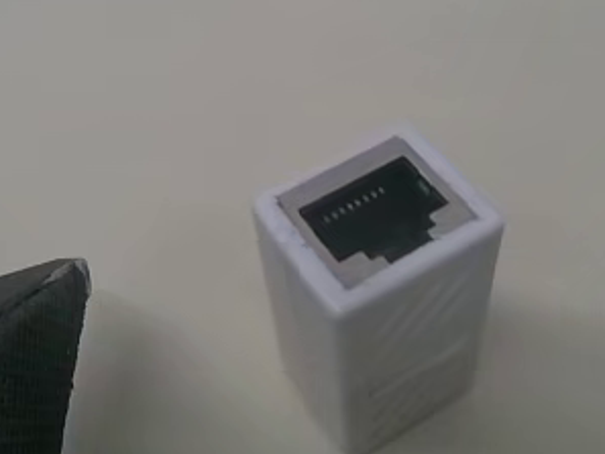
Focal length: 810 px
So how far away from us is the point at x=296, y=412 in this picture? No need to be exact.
11 centimetres
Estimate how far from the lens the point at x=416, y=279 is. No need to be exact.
8 centimetres
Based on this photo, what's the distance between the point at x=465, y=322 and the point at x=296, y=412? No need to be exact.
3 centimetres
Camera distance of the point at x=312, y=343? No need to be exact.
9 centimetres
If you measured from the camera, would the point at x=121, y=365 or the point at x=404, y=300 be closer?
the point at x=404, y=300
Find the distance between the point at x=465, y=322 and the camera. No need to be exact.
10 centimetres
